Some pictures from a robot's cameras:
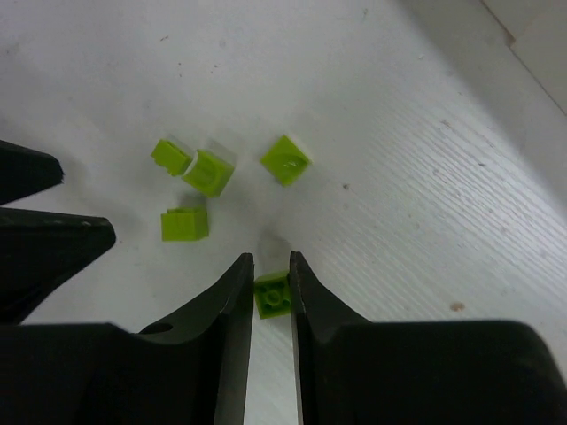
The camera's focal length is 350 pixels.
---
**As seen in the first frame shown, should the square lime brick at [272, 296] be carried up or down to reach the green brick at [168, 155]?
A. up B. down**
A.

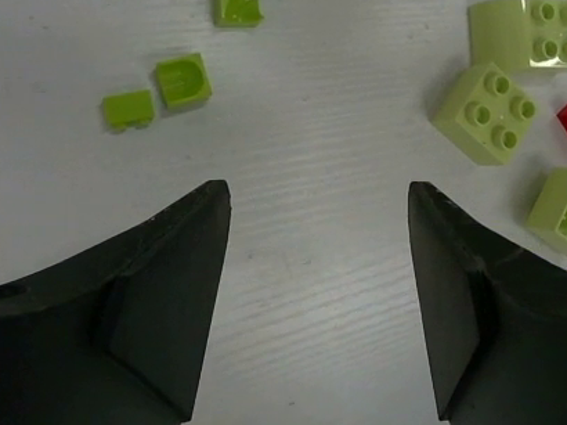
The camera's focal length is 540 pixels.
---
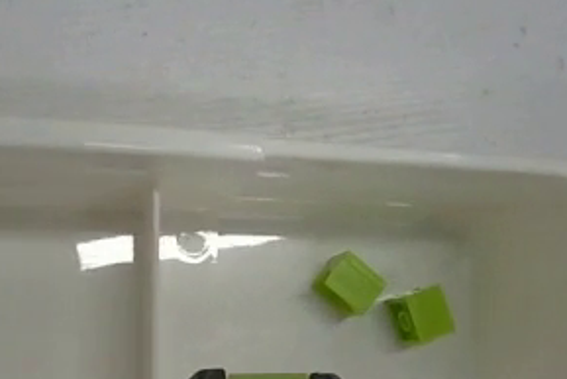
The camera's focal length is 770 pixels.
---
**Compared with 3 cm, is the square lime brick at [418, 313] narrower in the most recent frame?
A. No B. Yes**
B.

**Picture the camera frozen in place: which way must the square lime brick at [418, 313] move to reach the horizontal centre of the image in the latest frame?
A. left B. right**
A.

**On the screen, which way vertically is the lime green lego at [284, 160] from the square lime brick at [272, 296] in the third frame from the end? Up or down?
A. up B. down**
A.

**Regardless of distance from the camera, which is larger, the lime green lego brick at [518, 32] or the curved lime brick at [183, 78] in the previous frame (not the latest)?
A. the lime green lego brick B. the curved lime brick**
A.

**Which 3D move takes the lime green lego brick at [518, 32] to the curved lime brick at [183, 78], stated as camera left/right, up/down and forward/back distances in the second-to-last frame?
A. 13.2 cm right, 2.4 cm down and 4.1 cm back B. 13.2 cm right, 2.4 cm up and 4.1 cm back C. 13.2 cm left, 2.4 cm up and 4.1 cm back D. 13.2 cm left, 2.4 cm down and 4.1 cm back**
D.

